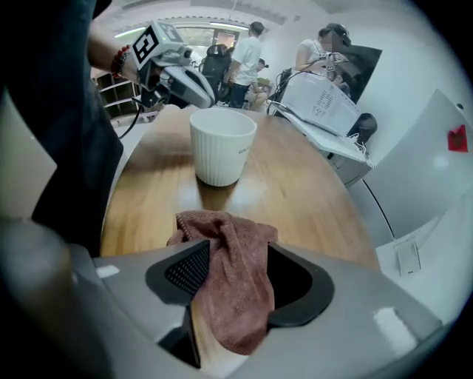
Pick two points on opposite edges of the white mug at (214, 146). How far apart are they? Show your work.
Physical span: about 8.2 cm
Edges: (192, 146), (250, 146)
Span in pixels = 250 - 192 = 58 px
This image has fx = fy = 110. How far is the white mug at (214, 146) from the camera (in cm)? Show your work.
Depth = focal length * physical span / span in pixels = 110 * 8.2 / 58 = 15.6 cm
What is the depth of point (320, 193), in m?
0.244
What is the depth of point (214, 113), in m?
0.166
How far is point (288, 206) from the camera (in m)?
0.200
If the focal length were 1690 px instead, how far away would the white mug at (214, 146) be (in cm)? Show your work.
Depth = focal length * physical span / span in pixels = 1690 * 8.2 / 58 = 238.9 cm
